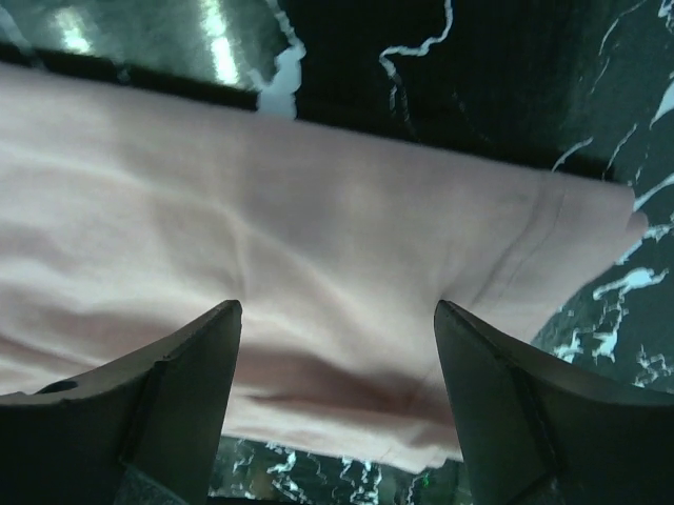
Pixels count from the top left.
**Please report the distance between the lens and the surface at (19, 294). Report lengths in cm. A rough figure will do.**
Maybe 16 cm.

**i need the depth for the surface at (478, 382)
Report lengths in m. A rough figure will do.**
Its depth is about 0.10 m.

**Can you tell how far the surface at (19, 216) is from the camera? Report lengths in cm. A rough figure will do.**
Somewhere near 14 cm.

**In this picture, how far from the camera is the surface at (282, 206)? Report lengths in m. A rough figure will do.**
Roughly 0.13 m from the viewpoint.

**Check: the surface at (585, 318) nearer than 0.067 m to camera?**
no

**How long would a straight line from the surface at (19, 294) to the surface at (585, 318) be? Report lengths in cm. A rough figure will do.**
approx 23 cm

